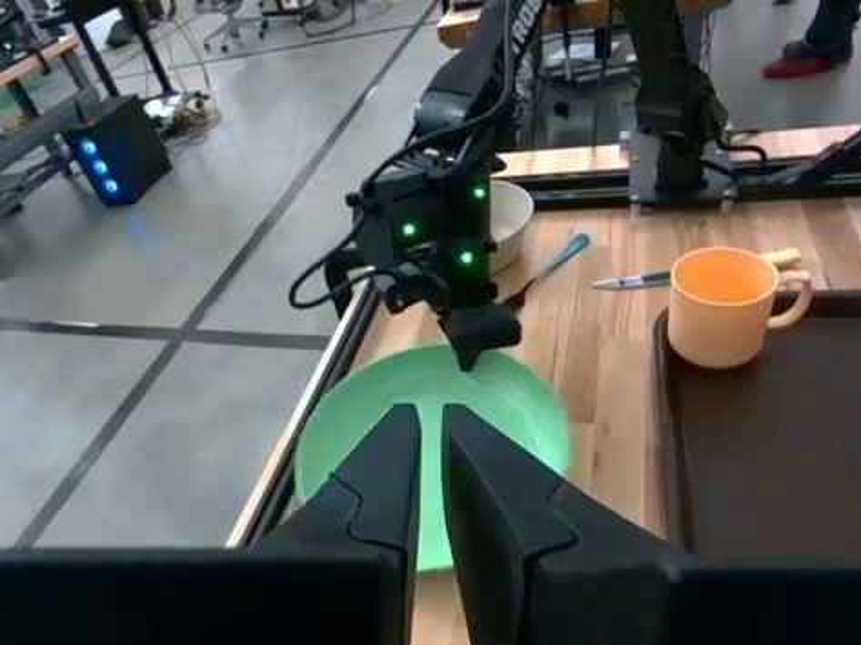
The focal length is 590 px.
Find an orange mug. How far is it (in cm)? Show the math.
Location: (725, 279)
Edge pixels: (739, 250), (739, 365)
Apparent span = 365 - 250 = 115 px
Real span ≈ 10.9 cm
Distance = focal length × real span / apparent span = 590 × 10.9 / 115 = 55.9 cm
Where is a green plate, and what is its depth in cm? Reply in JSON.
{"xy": [417, 376], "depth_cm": 64.1}
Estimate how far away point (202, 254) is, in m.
2.84
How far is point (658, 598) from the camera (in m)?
0.04
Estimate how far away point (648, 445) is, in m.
0.54
